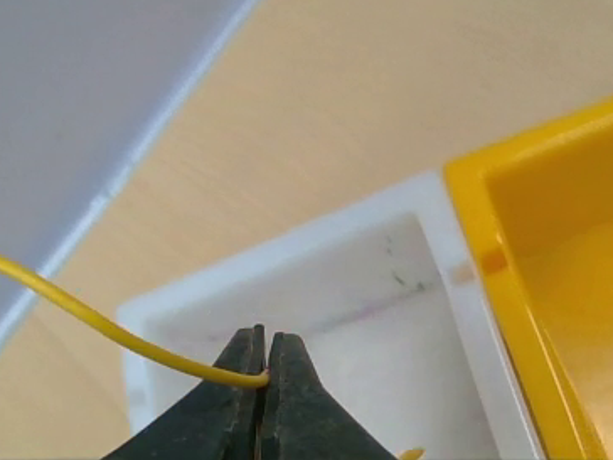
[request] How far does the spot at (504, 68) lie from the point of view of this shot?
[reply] It's 29.1 cm away.
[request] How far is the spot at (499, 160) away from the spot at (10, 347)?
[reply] Around 27.9 cm.
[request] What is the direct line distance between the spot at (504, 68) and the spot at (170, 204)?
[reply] Looks like 17.2 cm.
